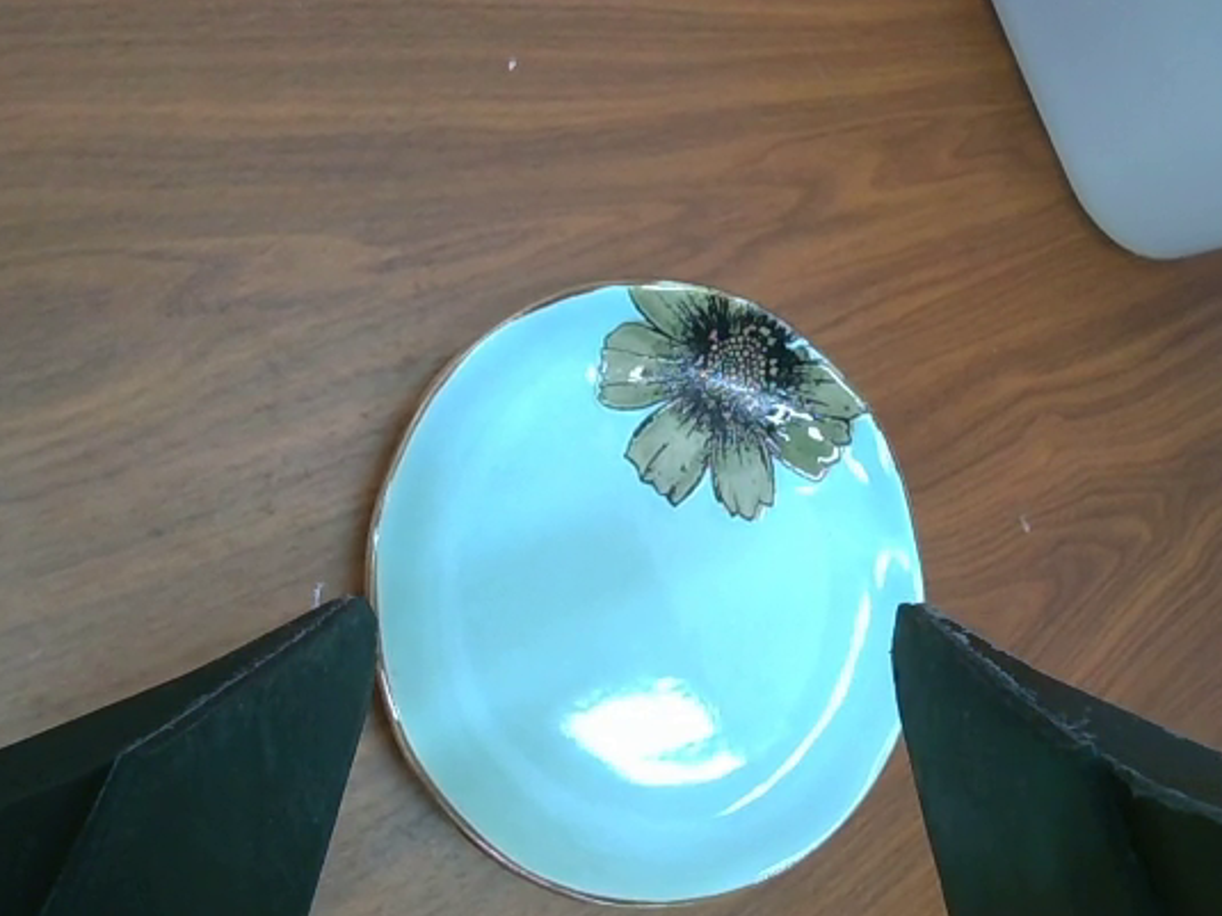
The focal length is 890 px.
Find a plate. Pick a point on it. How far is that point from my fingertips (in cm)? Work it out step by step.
Where the fingertips would meet: at (632, 623), depth: about 14.8 cm
Plate: at (645, 560), depth: about 29.5 cm
Ahead = object depth - fingertip depth = 29.5 - 14.8 = 14.7 cm
Right of the fingertips: about -0.4 cm
Down from the fingertips: about 0.4 cm
Distance = sqrt(ahead^2 + right^2 + down^2) = sqrt(14.7^2 + (-0.4)^2 + 0.4^2) = 14.7 cm
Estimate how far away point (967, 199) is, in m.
0.402
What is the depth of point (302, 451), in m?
0.256
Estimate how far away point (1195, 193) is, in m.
0.385
